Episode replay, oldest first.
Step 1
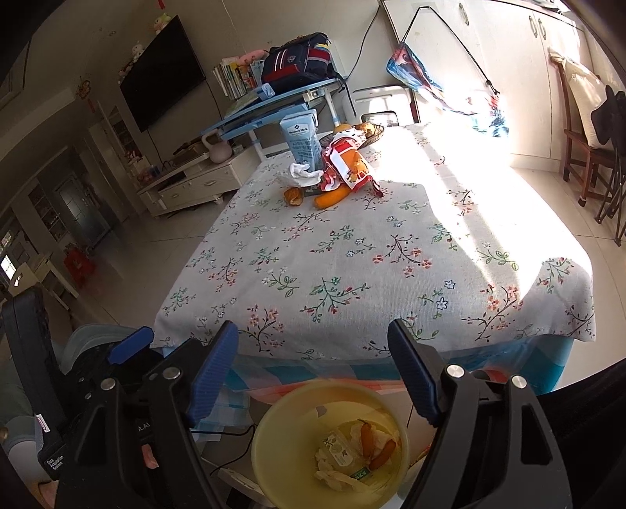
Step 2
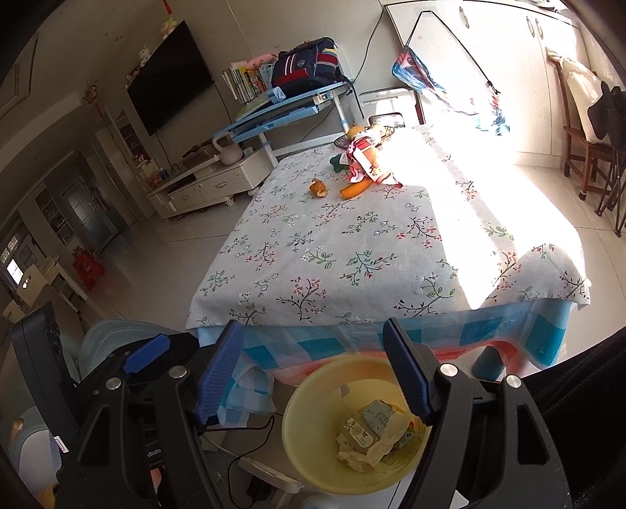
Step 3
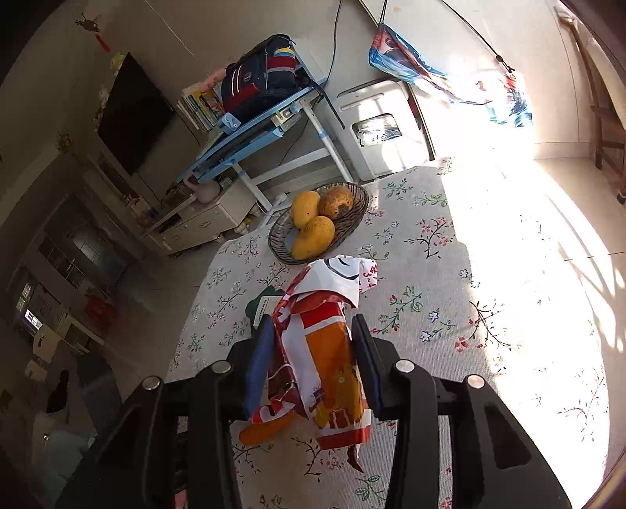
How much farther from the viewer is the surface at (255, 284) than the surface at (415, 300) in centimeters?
13.5
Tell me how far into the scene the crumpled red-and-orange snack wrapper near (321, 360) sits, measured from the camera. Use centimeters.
10.3
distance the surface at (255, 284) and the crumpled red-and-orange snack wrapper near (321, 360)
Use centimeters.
23.4
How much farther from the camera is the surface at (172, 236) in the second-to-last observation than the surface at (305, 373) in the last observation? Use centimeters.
185.9
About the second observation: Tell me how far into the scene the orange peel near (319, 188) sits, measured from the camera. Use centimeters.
37.0
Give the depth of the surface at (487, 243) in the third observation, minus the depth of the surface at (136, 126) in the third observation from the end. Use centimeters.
-171.7
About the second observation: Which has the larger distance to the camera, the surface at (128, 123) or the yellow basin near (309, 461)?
surface at (128, 123)
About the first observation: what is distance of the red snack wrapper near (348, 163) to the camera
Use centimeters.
29.9
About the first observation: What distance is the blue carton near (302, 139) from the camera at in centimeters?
28.0
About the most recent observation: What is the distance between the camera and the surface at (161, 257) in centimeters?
257.5
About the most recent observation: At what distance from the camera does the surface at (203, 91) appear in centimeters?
101.3
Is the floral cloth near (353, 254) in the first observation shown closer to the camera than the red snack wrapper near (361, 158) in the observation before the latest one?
yes
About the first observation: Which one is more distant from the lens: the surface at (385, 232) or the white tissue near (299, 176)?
white tissue near (299, 176)
